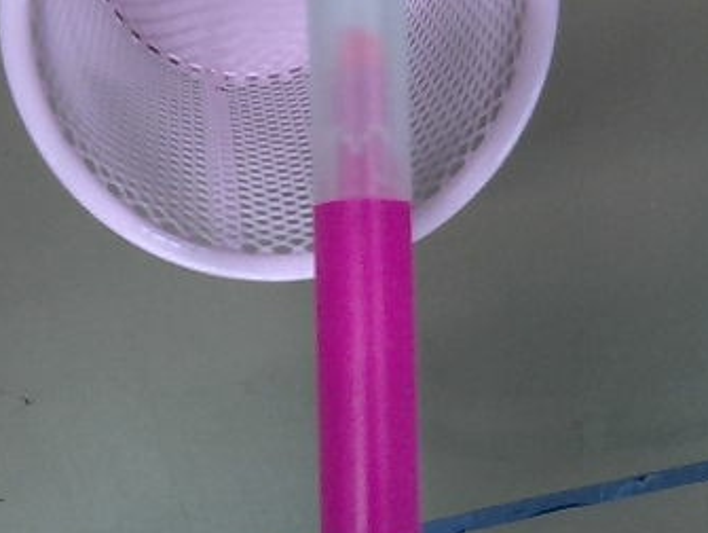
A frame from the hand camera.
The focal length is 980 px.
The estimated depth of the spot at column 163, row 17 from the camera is 24 centimeters.
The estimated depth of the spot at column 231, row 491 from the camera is 34 centimeters.
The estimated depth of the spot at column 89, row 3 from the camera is 22 centimeters.
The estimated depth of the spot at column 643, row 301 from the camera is 32 centimeters.
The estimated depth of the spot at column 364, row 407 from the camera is 14 centimeters.
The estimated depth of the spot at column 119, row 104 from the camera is 20 centimeters.
